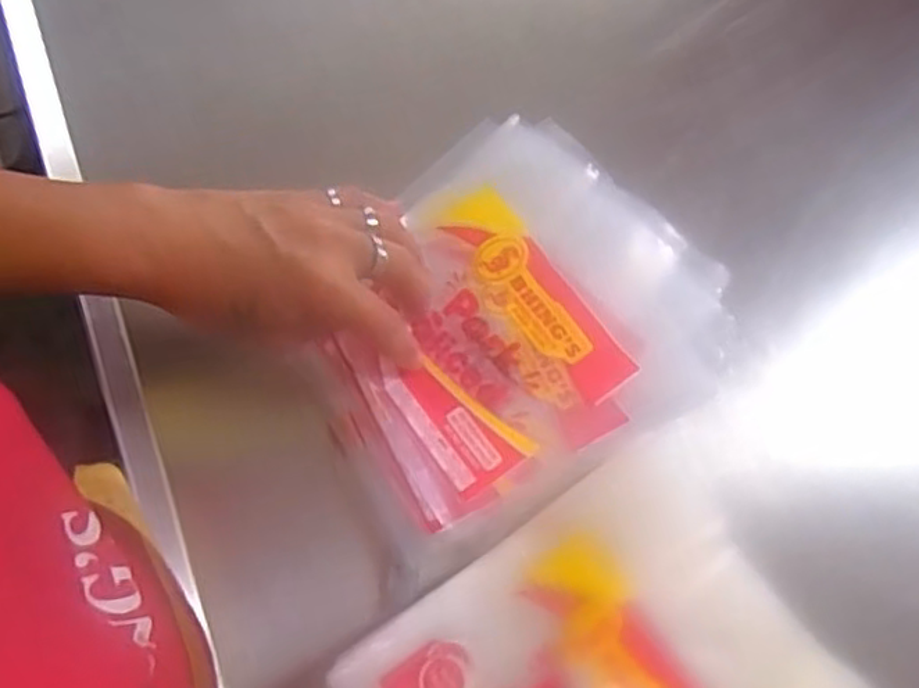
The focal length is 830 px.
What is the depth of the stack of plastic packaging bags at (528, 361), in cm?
42.4
